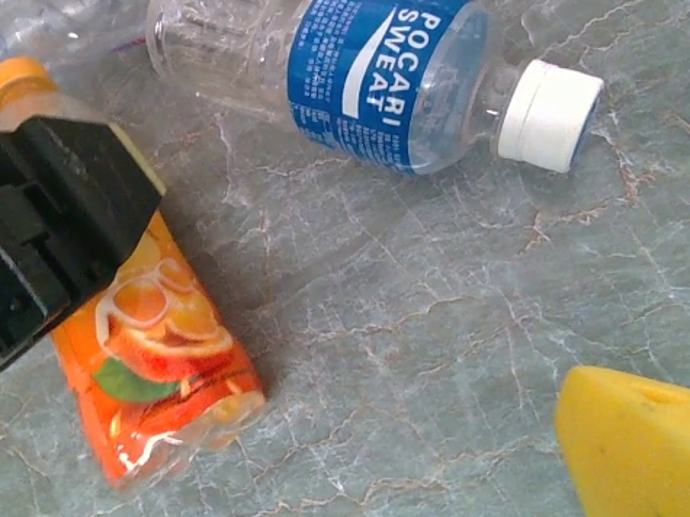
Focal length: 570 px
Robot, how far forward along the approach axis is the orange juice bottle at column 164, row 381 from your fingertips in centimetres? 7.1 centimeters.
Could you work out how far sideways the hand must move to line up with the orange juice bottle at column 164, row 381 in centimetres? 3.6 centimeters left.
